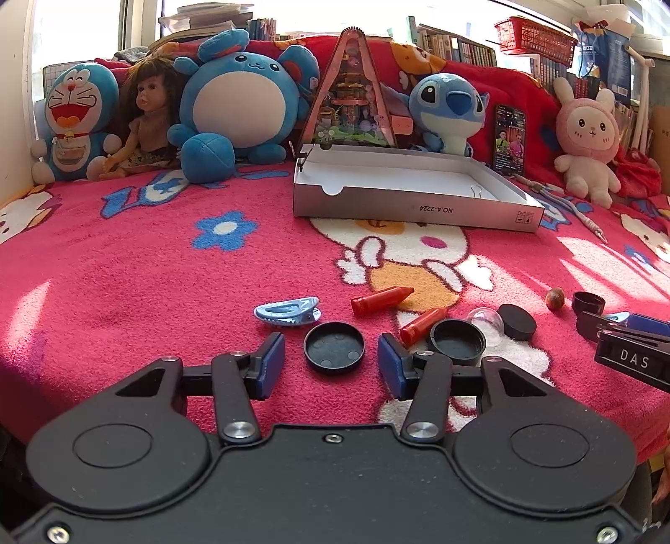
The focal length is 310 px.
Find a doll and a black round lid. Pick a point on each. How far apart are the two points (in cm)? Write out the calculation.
Doll: pixel (147, 121), depth ≈ 44.8 cm
Black round lid: pixel (334, 346), depth ≈ 16.6 cm
Offset across the image ≈ 44.9 cm
Depth offset = 44.8 - 16.6 = 28.2 cm
Straight-line distance = √(offset across the image² + depth offset²) = √(44.9² + 28.2²) = 53.0 cm
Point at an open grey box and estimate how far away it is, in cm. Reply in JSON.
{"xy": [402, 209], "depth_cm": 31.5}
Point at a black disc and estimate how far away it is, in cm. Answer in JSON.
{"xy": [517, 321], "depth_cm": 19.0}
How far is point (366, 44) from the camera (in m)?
0.417
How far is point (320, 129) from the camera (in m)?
0.513
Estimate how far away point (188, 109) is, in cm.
41.8
